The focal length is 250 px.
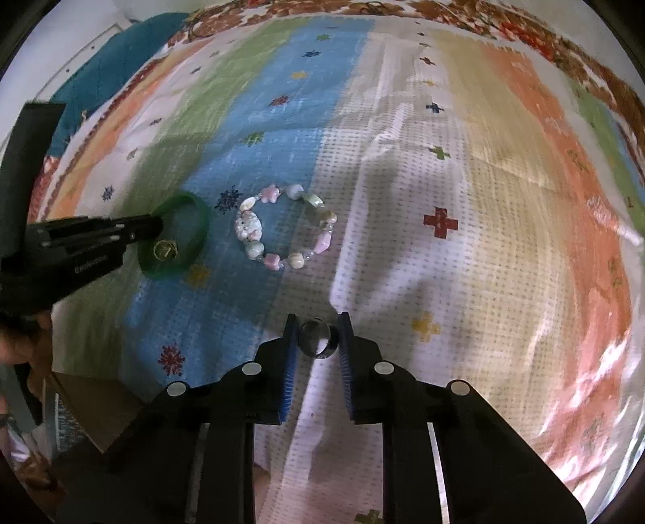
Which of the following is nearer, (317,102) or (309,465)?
(309,465)

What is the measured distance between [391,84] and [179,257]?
23.3 centimetres

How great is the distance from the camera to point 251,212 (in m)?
0.150

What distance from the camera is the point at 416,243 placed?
5.00 inches

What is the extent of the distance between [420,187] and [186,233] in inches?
6.36

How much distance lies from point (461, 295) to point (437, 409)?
70 mm

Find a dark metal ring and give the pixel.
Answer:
(319, 339)

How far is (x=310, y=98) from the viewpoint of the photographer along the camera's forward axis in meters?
0.187

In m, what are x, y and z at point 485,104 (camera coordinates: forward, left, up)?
(0.162, -0.158, 0.153)

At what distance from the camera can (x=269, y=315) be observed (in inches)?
5.04

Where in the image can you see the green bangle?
(198, 238)

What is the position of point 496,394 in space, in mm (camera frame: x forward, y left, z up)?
(95, -94, -71)

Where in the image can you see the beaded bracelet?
(282,226)

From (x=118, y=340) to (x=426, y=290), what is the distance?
0.214 meters

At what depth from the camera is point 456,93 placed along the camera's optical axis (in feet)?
0.559

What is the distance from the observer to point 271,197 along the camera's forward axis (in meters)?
0.152

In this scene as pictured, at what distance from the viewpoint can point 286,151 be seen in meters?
0.166

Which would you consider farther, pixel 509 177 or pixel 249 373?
pixel 509 177

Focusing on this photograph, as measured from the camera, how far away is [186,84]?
9.87 inches

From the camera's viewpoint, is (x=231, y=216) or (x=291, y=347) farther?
(x=231, y=216)
